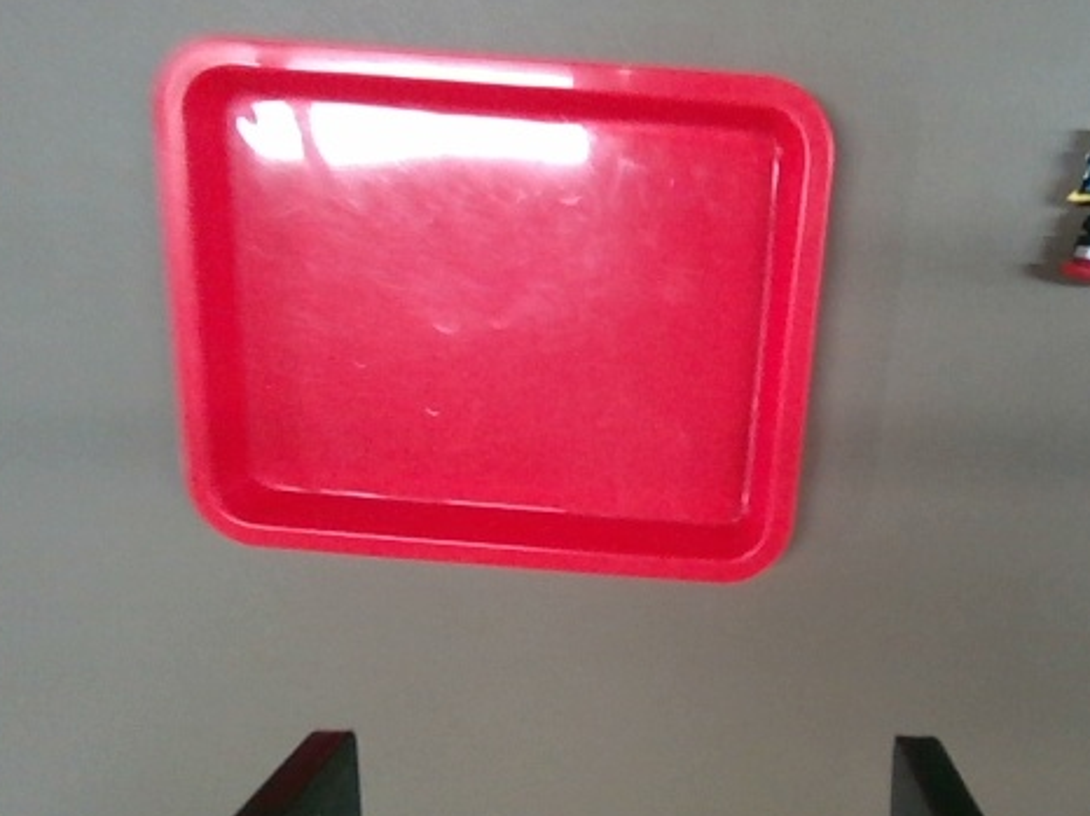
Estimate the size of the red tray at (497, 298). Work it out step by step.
True size ≈ 33.3 cm
Opposite edges: (172, 286), (813, 332)
Apparent size = √((813 − 172)² + (332 − 286)²) = 643 px
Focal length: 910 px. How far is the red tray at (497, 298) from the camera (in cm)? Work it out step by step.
Depth = focal length × true size / apparent size = 910 × 33.3 / 643 = 47.1 cm
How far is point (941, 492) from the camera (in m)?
0.519
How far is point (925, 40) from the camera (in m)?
0.452
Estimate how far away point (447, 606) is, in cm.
54.5
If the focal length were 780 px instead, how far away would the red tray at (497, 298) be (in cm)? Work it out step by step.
Depth = focal length × true size / apparent size = 780 × 33.3 / 643 = 40.4 cm
